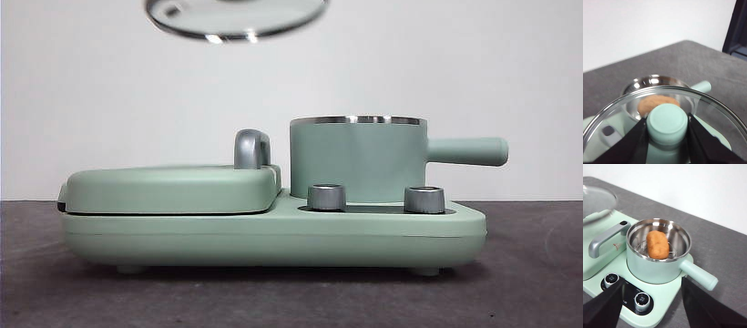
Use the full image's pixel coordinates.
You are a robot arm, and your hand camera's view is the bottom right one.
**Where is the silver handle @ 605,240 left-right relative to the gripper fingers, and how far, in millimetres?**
Maybe 112 mm to the left.

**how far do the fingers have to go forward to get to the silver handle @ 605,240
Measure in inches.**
9.6 in or so.

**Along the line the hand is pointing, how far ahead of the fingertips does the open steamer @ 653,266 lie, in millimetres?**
It's 189 mm.

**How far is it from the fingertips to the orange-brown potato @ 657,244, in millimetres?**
That's about 236 mm.

